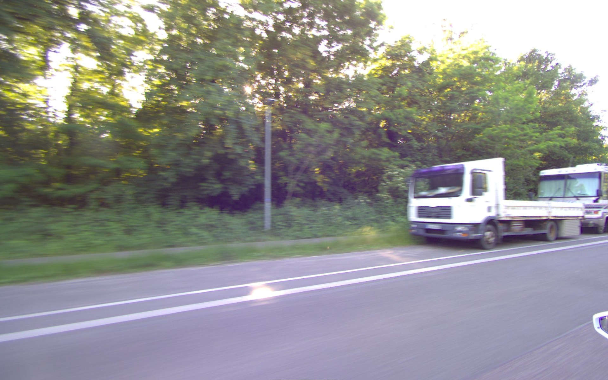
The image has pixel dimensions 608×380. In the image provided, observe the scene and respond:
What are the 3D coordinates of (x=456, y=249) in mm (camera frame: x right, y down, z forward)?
(4394, 1616, 9139)

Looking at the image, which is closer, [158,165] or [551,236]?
[551,236]

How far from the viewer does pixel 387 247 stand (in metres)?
9.42

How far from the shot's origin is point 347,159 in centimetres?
1796

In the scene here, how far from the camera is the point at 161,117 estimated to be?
13423mm

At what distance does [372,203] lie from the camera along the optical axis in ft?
57.6

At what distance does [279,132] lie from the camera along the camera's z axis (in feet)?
53.4

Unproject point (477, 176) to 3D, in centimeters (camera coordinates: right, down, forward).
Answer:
(497, -44, 908)

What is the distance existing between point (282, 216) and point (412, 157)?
42.1ft

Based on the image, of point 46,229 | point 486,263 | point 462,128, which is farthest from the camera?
point 462,128

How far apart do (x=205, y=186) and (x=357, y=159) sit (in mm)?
10965

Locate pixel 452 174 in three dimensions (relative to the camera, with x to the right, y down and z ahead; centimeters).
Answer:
(514, -61, 1095)

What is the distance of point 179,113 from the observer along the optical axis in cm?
1369

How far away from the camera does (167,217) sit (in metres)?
11.4

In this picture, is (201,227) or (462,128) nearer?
(201,227)

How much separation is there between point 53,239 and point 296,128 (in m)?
11.8

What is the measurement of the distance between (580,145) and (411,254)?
34.9 meters

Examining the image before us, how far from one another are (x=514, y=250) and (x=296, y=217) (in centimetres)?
781

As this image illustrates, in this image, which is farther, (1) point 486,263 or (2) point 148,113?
(2) point 148,113

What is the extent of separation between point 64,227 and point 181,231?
11.4ft

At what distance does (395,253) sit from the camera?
858cm

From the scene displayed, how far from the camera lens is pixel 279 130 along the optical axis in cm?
1622

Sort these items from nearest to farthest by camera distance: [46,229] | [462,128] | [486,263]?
[486,263], [46,229], [462,128]
